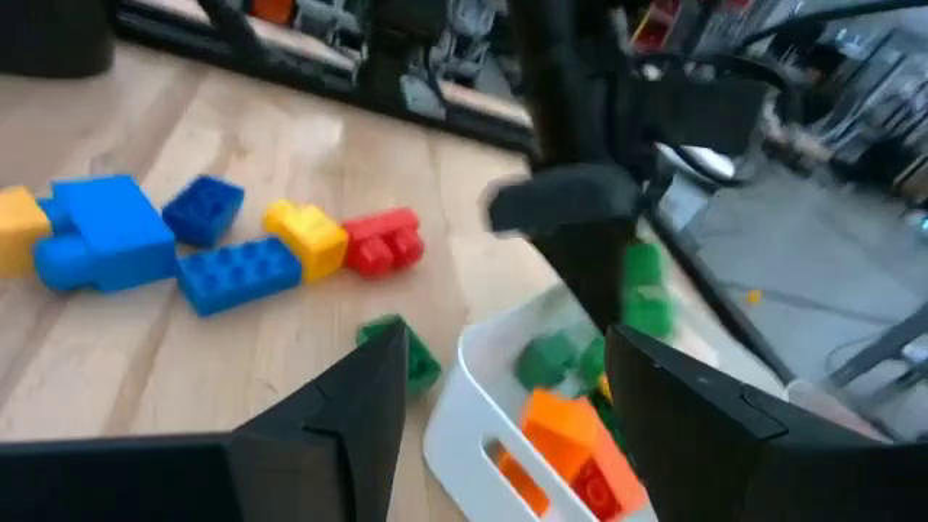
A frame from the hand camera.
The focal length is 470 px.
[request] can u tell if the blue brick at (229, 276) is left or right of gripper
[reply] Left.
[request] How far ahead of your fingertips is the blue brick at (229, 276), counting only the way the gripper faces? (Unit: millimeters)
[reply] 155 millimeters.
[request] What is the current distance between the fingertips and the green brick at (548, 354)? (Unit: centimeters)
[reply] 19.0 centimeters.
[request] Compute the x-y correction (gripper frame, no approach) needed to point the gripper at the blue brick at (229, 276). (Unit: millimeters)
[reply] Left: 148 millimeters, then down: 46 millimeters.
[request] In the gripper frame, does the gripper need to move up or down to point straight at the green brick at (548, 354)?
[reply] Down.
